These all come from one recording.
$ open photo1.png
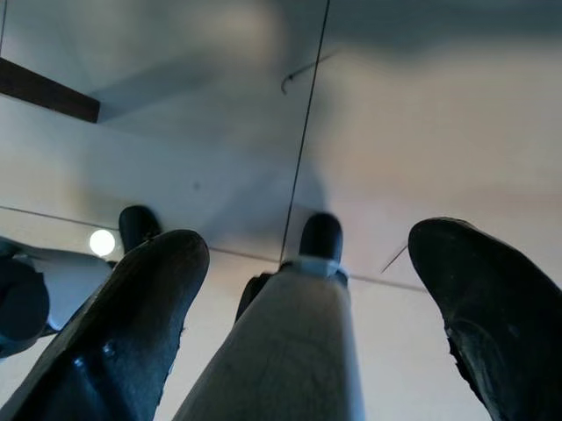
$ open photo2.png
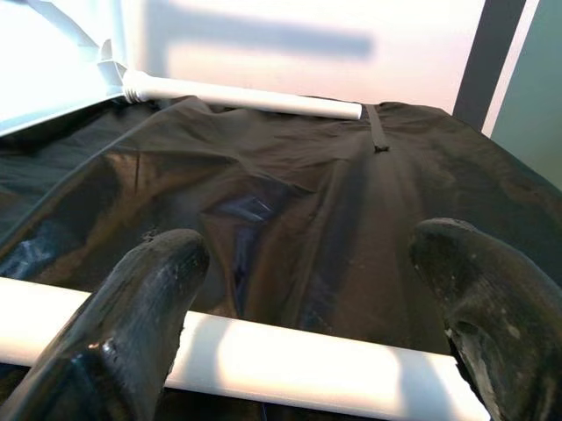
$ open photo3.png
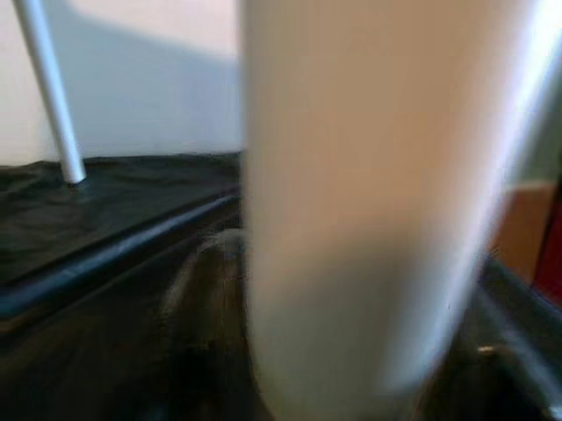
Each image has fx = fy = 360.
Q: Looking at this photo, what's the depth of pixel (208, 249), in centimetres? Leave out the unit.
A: 7.1
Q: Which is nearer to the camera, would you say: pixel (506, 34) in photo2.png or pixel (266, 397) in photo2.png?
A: pixel (266, 397) in photo2.png
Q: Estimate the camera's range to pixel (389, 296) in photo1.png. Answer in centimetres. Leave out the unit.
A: 61.6
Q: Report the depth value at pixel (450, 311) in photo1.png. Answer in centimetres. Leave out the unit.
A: 8.4
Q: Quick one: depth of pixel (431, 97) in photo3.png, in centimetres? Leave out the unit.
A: 5.4
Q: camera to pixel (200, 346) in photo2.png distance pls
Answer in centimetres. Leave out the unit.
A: 14.1
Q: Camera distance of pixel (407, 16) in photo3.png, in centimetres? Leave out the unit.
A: 5.0
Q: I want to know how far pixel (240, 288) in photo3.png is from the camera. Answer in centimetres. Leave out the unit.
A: 6.6
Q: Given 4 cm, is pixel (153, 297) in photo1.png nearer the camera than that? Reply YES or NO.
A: NO
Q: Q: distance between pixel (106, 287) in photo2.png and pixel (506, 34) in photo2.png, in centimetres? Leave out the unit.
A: 89.5
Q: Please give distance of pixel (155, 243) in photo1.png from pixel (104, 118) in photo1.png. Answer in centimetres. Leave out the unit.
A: 71.0
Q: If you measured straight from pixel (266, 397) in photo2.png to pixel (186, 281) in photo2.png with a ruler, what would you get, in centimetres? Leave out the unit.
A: 8.3
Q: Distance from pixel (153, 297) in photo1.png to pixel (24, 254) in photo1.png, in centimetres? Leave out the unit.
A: 34.2
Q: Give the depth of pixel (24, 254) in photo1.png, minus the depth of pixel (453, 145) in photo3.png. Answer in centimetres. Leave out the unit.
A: 27.8
